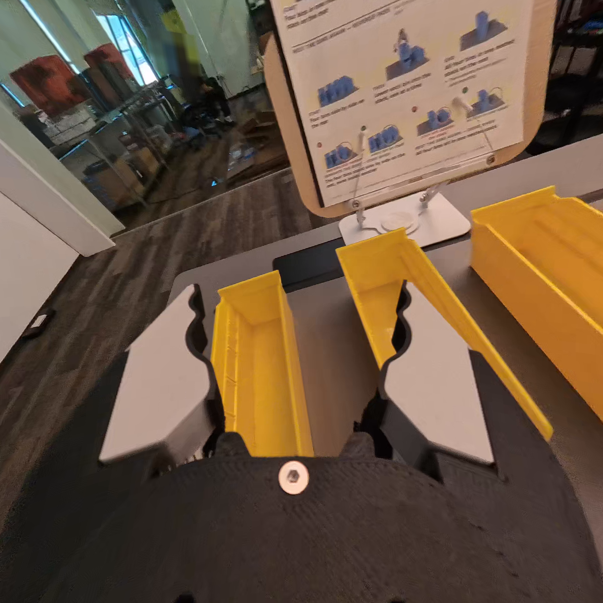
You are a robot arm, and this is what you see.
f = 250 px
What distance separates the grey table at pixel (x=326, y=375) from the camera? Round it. 38 centimetres
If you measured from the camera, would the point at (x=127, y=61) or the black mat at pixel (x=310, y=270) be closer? The black mat at pixel (x=310, y=270)
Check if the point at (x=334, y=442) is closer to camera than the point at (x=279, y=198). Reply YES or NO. YES
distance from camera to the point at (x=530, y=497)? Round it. 5 centimetres
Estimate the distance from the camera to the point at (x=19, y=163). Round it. 212 centimetres
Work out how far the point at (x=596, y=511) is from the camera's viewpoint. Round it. 22 centimetres
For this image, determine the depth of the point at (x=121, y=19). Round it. 422 centimetres
